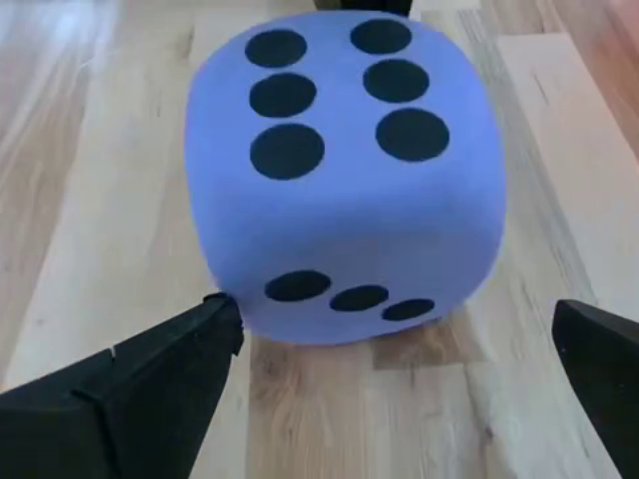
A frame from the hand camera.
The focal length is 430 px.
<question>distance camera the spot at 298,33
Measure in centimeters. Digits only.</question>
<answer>12.0</answer>
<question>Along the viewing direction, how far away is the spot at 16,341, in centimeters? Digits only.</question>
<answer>17.1</answer>
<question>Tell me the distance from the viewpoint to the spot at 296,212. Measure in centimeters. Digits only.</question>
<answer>9.6</answer>
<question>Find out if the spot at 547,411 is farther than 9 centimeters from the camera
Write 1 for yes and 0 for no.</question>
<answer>1</answer>
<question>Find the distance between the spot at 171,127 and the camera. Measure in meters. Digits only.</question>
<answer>0.224</answer>
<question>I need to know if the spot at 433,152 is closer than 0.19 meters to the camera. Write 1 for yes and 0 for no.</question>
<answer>1</answer>
